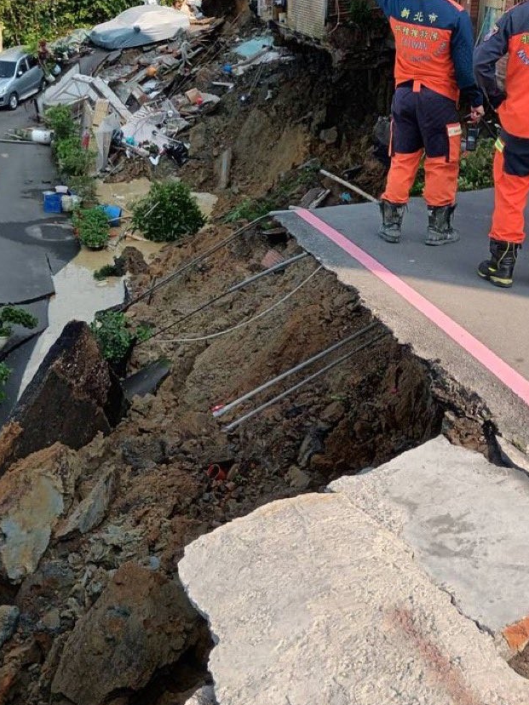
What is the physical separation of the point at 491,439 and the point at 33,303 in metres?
13.2

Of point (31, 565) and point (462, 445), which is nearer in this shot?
point (462, 445)

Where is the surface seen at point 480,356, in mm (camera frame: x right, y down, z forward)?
(1170, 17, 4789)

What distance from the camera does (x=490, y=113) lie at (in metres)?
10.2

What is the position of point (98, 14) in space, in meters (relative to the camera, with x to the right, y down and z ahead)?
(-6.96, -14.16, 35.56)

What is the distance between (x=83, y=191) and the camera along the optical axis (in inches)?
821

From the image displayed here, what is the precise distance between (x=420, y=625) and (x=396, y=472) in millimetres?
927

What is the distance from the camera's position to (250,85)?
23.4 m

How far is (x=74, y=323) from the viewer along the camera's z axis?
32.9 ft

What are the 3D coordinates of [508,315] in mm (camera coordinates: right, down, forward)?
(1474, -228, 5325)

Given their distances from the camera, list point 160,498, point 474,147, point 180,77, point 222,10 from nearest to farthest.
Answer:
point 160,498
point 474,147
point 180,77
point 222,10

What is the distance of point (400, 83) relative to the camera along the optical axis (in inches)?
245

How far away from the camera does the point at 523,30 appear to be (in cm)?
524

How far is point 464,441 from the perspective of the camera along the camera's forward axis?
4124 millimetres

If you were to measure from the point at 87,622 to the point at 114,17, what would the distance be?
33.7m

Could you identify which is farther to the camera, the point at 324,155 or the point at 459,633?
the point at 324,155

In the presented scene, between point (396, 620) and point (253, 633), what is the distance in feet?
1.60

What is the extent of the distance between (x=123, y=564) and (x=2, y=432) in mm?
4105

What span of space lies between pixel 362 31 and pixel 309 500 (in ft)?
46.3

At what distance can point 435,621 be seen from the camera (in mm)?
3030

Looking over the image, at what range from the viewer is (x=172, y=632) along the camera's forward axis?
4.52 metres

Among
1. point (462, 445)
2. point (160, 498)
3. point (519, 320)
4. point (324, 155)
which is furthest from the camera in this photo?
point (324, 155)
